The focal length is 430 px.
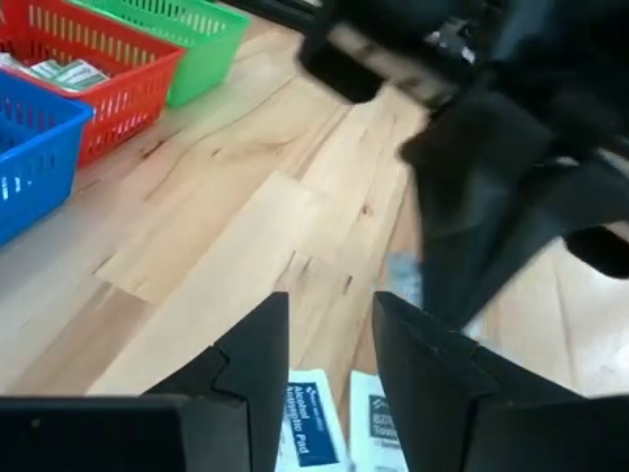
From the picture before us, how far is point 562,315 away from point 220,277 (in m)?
0.22

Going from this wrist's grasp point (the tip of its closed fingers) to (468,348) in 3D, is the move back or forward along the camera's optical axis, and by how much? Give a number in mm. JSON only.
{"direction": "back", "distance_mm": 35}

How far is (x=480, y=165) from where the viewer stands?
139 mm

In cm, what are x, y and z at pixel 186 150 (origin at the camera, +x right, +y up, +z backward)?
(-9.3, 6.3, -30.6)

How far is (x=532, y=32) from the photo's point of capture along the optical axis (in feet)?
0.47

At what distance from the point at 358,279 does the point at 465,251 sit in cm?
12.3

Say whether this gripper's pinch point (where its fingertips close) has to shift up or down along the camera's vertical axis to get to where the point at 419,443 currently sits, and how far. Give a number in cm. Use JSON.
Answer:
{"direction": "down", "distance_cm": 1.8}

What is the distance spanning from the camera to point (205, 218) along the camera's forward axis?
26.0cm

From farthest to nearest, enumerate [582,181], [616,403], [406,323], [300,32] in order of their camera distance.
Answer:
[300,32]
[582,181]
[406,323]
[616,403]

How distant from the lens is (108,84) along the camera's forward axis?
0.765 ft

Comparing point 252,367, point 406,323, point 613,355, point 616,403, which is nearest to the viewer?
point 616,403

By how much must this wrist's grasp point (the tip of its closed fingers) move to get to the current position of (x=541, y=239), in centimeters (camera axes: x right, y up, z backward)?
(6.7, 1.9, -2.8)

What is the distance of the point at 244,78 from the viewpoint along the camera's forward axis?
419 mm

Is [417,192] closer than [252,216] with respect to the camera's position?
Yes

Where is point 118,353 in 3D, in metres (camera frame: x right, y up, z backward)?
(-0.087, -0.052, -0.183)

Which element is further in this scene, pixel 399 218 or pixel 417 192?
pixel 399 218

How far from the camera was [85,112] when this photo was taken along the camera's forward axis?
208mm

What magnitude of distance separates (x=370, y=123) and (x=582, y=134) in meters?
0.29

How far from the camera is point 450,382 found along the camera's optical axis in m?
0.07

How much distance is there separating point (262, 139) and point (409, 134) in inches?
6.31

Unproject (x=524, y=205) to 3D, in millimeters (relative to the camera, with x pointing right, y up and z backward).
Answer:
(67, 10, -139)

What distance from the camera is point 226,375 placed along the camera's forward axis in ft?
0.21

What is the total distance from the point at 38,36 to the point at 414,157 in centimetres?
32.1

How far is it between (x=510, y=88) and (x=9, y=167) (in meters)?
0.20

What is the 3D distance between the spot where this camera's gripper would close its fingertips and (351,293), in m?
0.14

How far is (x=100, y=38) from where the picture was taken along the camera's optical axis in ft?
1.01

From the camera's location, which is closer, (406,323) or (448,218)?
(406,323)
